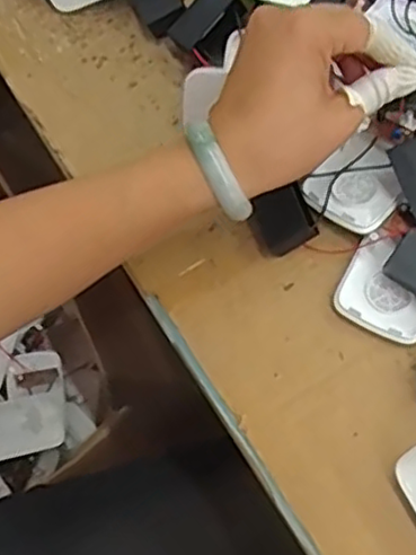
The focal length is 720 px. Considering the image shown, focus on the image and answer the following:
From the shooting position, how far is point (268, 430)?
1.323 feet

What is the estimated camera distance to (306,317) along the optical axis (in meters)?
0.429

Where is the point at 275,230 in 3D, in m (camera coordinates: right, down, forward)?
(0.042, -0.028, 0.440)

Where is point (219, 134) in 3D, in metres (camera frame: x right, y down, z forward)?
(0.007, -0.073, 0.374)

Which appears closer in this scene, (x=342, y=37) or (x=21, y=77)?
(x=342, y=37)

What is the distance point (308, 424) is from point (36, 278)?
0.549 ft

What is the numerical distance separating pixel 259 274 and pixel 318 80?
0.127 m

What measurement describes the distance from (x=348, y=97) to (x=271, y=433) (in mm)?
191

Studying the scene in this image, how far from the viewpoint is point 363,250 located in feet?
1.428

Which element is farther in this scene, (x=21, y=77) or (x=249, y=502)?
(x=249, y=502)

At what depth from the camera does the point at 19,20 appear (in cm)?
53.0

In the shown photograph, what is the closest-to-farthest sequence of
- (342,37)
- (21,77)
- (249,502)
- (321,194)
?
(342,37) < (321,194) < (21,77) < (249,502)

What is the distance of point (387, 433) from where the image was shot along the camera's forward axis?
1.305ft

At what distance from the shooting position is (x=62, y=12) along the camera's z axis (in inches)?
20.67

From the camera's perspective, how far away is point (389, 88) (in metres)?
0.397

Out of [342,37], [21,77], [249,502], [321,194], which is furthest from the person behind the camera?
[249,502]

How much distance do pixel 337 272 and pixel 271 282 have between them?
0.041 meters

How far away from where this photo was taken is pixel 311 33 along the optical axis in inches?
14.12

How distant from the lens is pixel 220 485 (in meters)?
0.602

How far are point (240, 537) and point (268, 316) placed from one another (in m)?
0.249

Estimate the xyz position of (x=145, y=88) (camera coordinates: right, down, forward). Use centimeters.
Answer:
(-4.0, -12.8, 50.4)

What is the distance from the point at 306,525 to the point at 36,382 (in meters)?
0.489

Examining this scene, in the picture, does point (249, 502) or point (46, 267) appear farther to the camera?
point (249, 502)
